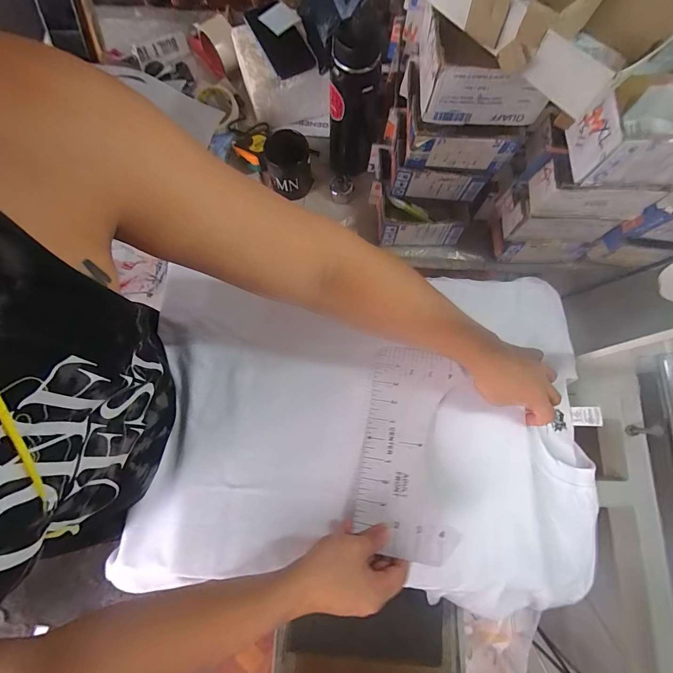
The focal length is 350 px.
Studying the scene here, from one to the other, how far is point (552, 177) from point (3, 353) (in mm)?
621

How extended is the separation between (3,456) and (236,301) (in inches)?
13.18

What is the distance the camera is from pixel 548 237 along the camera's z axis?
61.7 cm

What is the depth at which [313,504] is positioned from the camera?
18.02 inches

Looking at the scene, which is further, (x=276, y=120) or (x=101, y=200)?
(x=276, y=120)

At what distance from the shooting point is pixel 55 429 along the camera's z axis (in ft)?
0.845

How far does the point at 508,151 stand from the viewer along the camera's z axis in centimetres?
52.0

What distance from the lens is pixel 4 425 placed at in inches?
8.29

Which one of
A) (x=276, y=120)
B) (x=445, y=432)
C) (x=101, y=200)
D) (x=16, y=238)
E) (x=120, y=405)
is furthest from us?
(x=276, y=120)

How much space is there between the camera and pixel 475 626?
3.211 feet

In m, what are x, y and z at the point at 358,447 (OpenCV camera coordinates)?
(0.030, 0.150, 0.478)

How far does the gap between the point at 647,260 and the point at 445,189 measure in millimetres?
399

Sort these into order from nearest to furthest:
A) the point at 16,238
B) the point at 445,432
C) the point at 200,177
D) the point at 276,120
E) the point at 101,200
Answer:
1. the point at 16,238
2. the point at 101,200
3. the point at 200,177
4. the point at 445,432
5. the point at 276,120

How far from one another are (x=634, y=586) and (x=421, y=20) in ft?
3.435

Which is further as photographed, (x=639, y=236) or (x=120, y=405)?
(x=639, y=236)

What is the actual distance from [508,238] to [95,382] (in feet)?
2.097

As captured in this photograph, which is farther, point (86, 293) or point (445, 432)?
point (445, 432)

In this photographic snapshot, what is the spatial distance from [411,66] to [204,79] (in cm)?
54.6

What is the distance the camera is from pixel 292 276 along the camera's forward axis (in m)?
0.301

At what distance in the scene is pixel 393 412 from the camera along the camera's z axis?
1.592 feet

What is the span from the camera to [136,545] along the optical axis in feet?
1.513

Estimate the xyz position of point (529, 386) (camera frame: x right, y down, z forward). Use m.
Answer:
(0.239, 0.061, 0.435)

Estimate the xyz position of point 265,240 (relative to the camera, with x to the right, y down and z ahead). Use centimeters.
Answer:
(-5.6, -7.5, 27.8)
